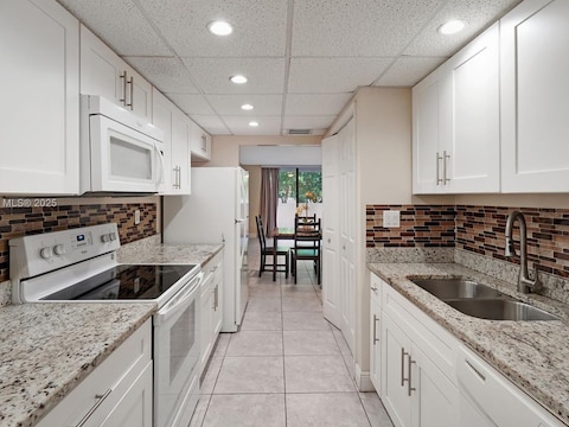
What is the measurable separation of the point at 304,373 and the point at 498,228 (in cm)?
171

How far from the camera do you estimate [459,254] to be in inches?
89.5

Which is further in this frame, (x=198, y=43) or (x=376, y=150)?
(x=376, y=150)

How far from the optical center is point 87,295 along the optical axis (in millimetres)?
1560

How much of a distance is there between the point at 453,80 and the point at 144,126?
68.6 inches

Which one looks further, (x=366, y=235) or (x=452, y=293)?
(x=366, y=235)

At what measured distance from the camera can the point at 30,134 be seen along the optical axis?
3.70 feet

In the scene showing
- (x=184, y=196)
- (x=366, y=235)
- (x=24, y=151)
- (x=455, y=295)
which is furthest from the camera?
(x=184, y=196)

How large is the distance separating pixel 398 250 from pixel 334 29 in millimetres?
1537

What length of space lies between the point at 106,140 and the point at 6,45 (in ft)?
1.56

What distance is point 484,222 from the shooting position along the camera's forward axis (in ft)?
6.58

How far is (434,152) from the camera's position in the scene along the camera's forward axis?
1.97 metres

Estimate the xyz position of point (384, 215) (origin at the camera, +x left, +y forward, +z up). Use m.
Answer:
(-0.72, 2.31, -0.01)

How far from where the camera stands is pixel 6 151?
1022 millimetres

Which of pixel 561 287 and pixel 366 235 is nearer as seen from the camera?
pixel 561 287

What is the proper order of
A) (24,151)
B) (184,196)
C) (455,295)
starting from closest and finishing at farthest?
(24,151) → (455,295) → (184,196)

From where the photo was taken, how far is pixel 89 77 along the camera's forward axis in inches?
57.6

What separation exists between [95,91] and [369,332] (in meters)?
2.26

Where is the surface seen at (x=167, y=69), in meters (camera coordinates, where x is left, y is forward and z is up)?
(0.72, 1.96, 0.89)

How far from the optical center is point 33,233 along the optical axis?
1566 millimetres

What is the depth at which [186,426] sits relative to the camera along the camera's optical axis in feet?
6.22

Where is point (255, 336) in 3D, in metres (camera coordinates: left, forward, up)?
(0.29, 3.20, -1.20)

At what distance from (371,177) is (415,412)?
4.63ft
